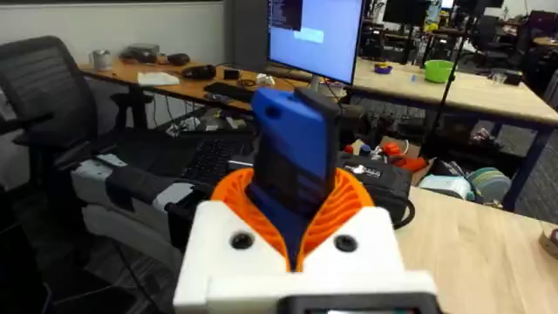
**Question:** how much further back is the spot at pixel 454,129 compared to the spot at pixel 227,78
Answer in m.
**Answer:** 0.53 metres.

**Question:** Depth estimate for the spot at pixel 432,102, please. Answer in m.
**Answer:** 2.00 metres.

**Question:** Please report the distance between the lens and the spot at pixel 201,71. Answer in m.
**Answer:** 1.82 metres.

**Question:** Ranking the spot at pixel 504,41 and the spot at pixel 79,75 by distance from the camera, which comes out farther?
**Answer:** The spot at pixel 504,41.

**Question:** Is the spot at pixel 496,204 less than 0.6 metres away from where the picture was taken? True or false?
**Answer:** False.

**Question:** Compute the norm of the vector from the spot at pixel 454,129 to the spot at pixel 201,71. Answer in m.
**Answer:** 1.87 metres.

